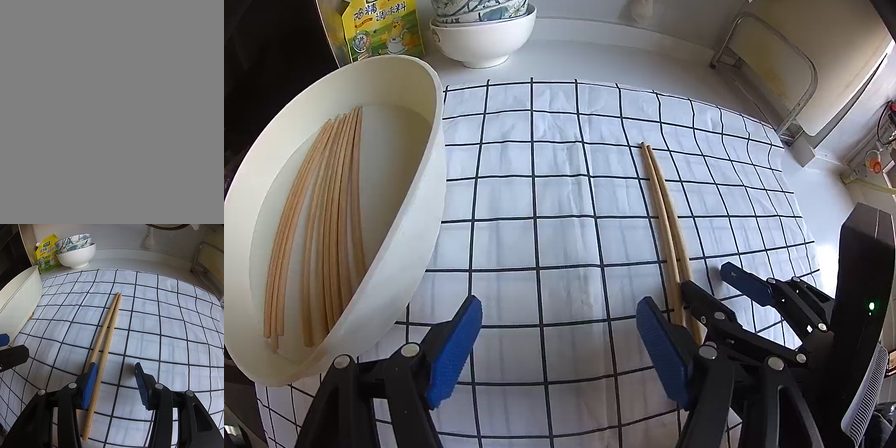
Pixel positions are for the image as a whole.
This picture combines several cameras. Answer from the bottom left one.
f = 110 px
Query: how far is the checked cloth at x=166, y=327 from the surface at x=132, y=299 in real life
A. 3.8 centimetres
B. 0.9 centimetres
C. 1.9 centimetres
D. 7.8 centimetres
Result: D. 7.8 centimetres
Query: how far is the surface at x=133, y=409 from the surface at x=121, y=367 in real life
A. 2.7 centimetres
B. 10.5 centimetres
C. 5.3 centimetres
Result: C. 5.3 centimetres
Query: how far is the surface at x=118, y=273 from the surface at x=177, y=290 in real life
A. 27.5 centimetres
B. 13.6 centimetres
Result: B. 13.6 centimetres
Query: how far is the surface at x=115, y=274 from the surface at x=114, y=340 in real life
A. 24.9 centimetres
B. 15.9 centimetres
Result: B. 15.9 centimetres
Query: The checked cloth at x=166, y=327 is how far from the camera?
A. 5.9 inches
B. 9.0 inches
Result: A. 5.9 inches
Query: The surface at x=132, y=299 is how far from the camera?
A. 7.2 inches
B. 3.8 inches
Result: A. 7.2 inches
